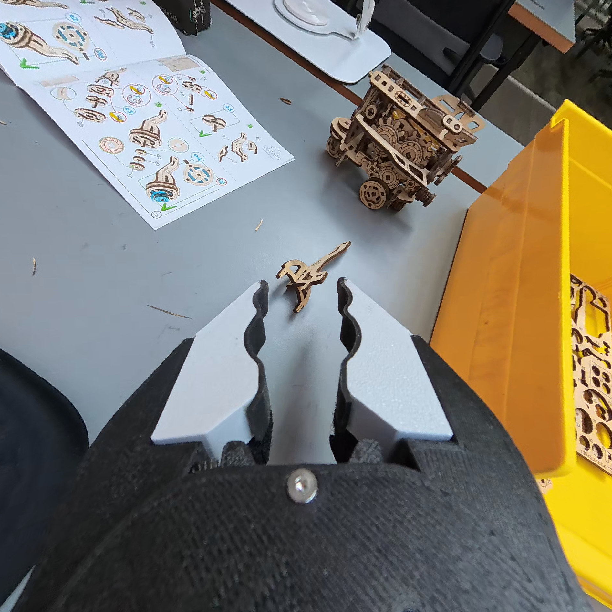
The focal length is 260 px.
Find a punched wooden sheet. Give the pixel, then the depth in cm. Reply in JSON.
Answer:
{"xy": [594, 374], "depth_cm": 22.8}

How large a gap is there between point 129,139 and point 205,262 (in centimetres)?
11.3

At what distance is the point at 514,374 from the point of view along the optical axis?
0.369 ft

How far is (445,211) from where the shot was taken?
0.906ft

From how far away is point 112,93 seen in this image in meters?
0.20

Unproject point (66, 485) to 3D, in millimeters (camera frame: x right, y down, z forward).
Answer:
(-101, 76, 110)

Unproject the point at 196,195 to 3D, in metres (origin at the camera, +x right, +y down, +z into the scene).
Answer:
(-0.082, -0.084, 0.195)

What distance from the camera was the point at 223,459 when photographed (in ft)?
0.19

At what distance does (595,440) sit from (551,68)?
5.02 metres

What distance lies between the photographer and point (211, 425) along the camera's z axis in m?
0.07

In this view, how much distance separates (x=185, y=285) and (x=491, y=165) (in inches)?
15.85

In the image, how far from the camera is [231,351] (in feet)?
0.29

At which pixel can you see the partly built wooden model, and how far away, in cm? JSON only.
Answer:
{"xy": [399, 142], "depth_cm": 19.5}

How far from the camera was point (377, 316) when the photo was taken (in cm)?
10.4

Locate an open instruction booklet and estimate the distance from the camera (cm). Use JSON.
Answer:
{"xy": [137, 105], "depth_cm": 20.2}

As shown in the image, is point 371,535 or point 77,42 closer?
point 371,535

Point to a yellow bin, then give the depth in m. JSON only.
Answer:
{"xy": [520, 297], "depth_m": 0.135}

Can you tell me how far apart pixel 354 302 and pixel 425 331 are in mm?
126

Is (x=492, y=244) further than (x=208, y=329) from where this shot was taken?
Yes

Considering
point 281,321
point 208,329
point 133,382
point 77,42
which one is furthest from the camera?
point 77,42

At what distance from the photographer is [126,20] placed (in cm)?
22.1
